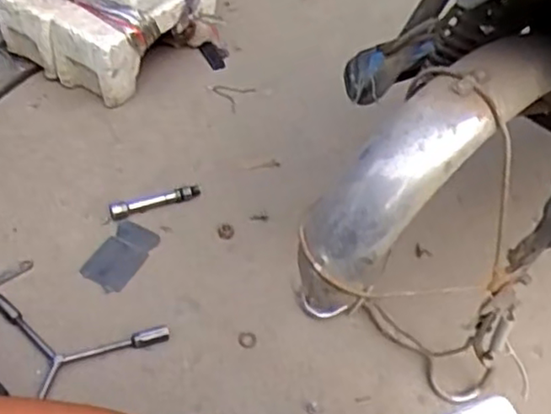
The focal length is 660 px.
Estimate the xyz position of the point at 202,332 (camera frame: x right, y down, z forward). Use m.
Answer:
(-0.093, 0.161, 0.844)

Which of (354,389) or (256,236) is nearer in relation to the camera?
(354,389)

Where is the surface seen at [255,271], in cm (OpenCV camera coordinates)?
(-2.8, 8.9, 91.8)

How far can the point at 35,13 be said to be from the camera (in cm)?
107.3

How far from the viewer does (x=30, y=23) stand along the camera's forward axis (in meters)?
1.06

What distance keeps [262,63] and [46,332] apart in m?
0.72

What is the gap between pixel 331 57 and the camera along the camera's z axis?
1.34 meters

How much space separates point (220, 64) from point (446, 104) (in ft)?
2.50

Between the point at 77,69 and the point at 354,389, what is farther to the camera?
the point at 77,69

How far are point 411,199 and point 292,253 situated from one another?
1.338ft

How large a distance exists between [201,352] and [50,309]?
0.672ft

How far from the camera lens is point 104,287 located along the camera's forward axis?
87.2cm

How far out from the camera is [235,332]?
849 mm

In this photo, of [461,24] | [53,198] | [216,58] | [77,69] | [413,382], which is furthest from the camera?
[216,58]

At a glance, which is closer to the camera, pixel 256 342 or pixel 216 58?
pixel 256 342

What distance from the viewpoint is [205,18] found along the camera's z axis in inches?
47.78

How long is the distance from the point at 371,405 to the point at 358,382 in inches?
1.22

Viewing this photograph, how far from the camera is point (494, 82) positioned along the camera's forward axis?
55.3 cm

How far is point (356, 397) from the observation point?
2.691 feet

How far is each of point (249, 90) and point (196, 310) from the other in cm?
48.6

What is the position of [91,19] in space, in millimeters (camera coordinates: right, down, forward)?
(-304, -309, 1063)

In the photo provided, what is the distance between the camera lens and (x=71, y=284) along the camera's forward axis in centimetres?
87.3

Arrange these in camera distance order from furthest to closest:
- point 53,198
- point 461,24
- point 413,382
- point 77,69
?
1. point 77,69
2. point 53,198
3. point 413,382
4. point 461,24
